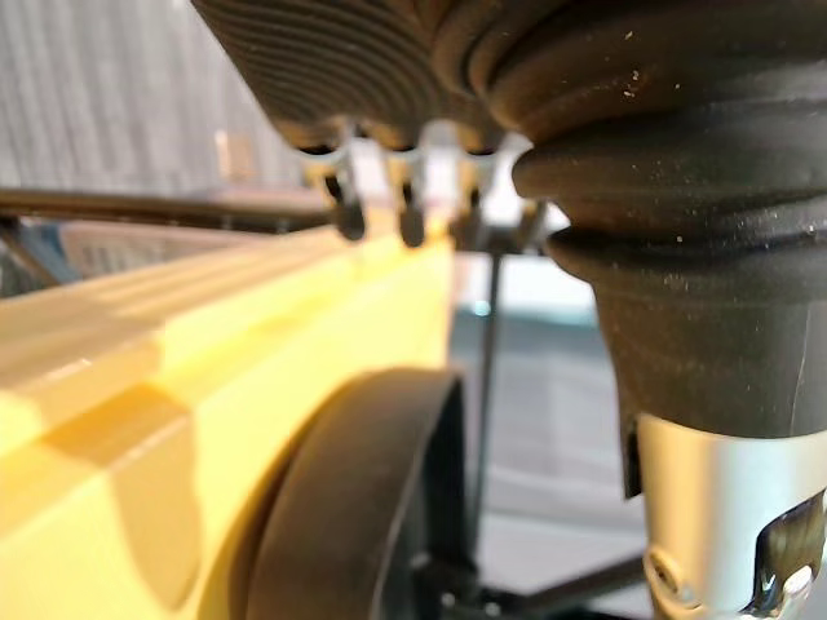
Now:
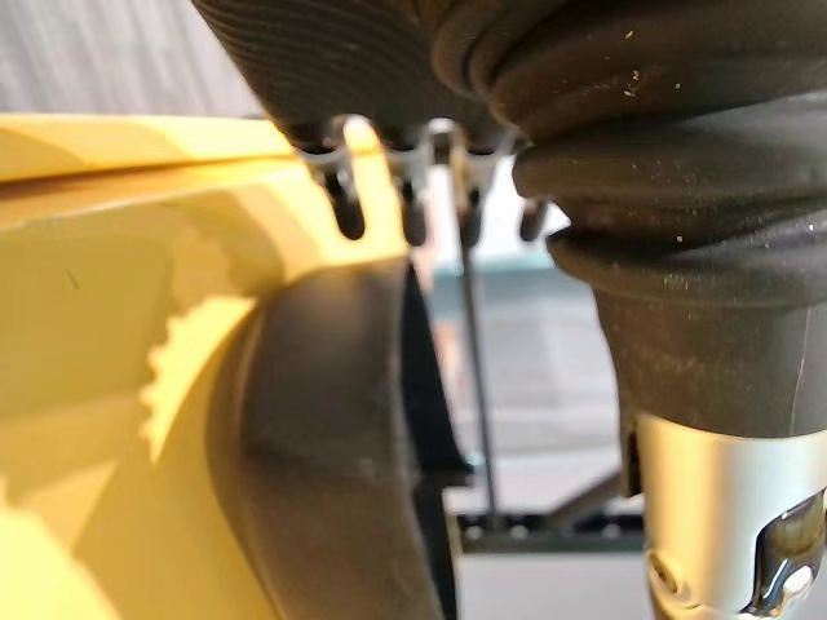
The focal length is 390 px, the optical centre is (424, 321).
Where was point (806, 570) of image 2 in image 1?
on the gripper
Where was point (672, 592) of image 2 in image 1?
on the gripper
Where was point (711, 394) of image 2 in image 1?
on the gripper
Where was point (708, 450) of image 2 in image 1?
on the gripper
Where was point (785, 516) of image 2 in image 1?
moved
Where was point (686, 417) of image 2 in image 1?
on the gripper
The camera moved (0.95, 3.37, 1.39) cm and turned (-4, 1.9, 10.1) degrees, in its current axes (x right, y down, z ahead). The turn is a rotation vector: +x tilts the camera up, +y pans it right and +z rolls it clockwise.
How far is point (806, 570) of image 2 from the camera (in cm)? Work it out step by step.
Match in image 1: it moves with the camera, so can't triangulate
Depth by eye ≈ 4.6 cm
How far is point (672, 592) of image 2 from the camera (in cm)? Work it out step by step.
Match in image 1: it moves with the camera, so can't triangulate
Depth by eye ≈ 5.2 cm
